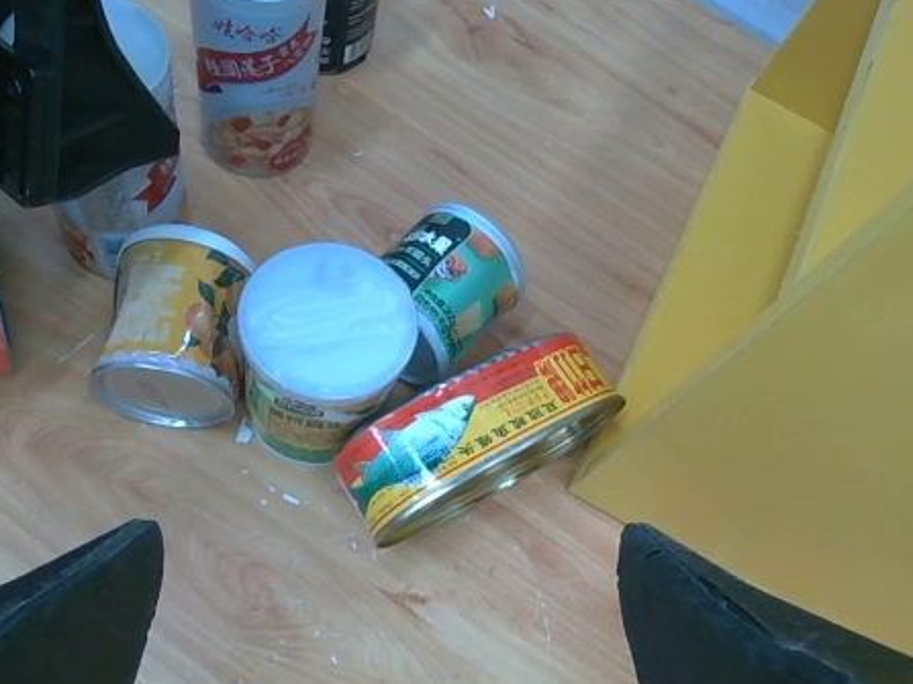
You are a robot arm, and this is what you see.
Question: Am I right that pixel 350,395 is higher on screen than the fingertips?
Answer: Yes.

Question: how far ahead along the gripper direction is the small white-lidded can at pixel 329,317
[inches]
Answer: 6.8in.

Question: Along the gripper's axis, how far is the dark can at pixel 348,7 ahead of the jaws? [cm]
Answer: 39.9cm.

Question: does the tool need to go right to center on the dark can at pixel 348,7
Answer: No.

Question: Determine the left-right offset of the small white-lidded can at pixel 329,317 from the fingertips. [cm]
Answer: Left: 3.2cm.

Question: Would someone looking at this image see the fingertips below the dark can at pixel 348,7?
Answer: Yes.

